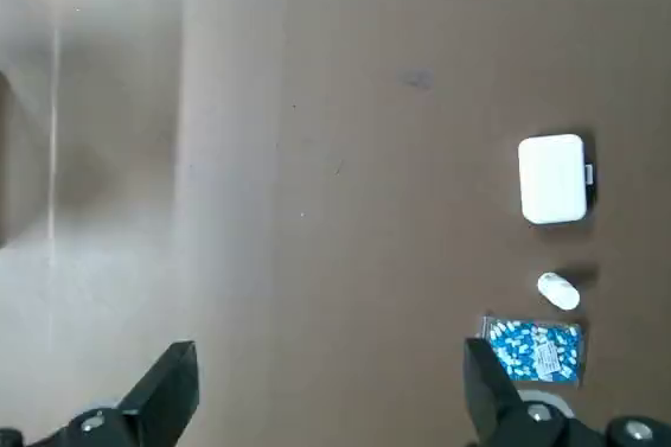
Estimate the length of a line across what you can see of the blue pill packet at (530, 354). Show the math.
Real size ~ 8.2 cm
Opposite edges: (528, 381), (534, 320)
Size in the image = sqrt((534 - 528)**2 + (381 - 320)**2) = 61 px
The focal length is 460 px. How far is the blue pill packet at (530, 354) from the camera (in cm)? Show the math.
Distance from the camera = focal length * real size / size in the image = 460 * 8.2 / 61 = 61.8 cm
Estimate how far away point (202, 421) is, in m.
0.636
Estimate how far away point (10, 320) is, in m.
0.623
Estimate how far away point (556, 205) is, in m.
0.573
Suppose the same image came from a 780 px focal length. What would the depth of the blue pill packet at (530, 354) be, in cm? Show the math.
Distance from the camera = focal length * real size / size in the image = 780 * 8.2 / 61 = 104.9 cm
